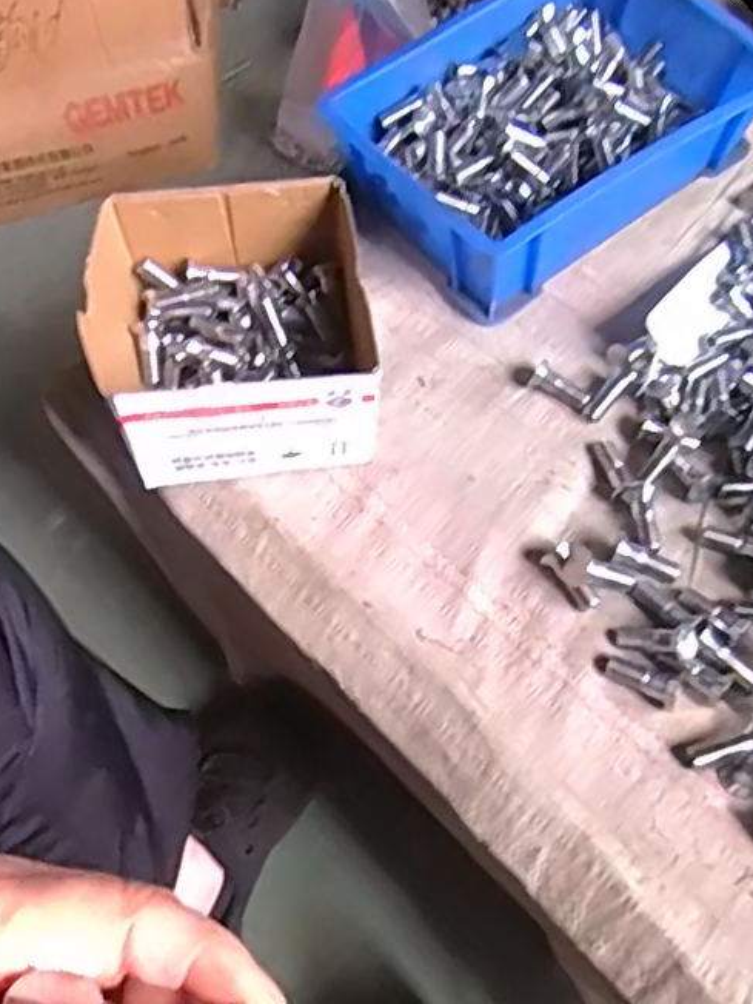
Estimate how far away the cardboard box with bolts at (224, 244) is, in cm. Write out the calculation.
Edge pixels: (230, 184), (228, 480)
Actual span ≈ 16.5 cm
Span in pixels = √((230 - 228)² + (480 - 184)²) = 296 px
Focal length ≈ 870 px
Distance from the camera = focal length · actual span / span in pixels = 870 · 16.5 / 296 = 48.5 cm
